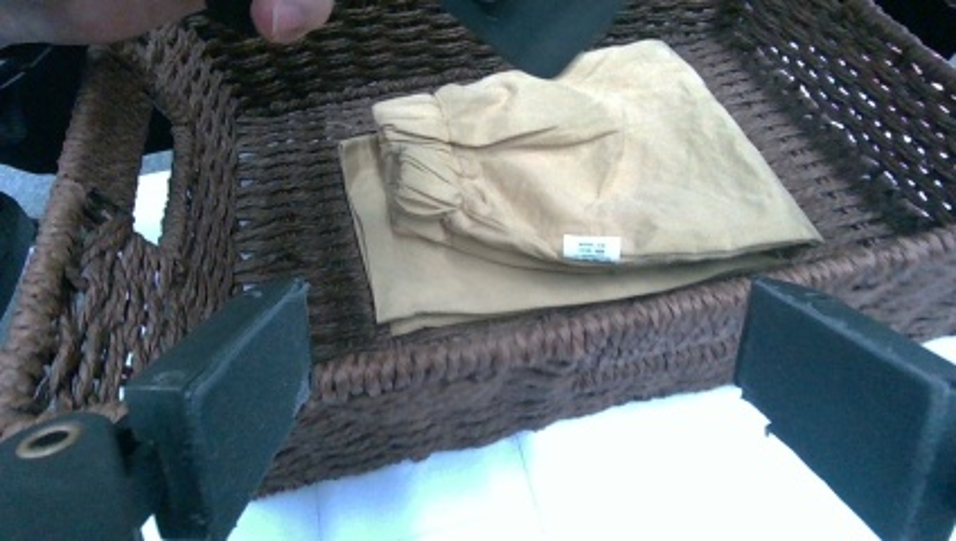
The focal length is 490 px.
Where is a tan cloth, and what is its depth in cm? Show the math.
Pixel: (603, 152)
Opposite edges: (392, 194), (746, 139)
Apparent size = √((746 − 392)² + (194 − 139)²) = 358 px
Actual size ≈ 19.5 cm
Depth = focal length × actual size ÷ apparent size = 490 × 19.5 ÷ 358 = 26.7 cm
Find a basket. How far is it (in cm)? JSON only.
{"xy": [835, 91], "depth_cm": 29.6}
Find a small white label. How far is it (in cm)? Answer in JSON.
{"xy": [585, 249], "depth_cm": 22.2}
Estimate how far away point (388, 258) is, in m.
0.262
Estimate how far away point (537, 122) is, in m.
0.279
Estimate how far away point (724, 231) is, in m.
0.232
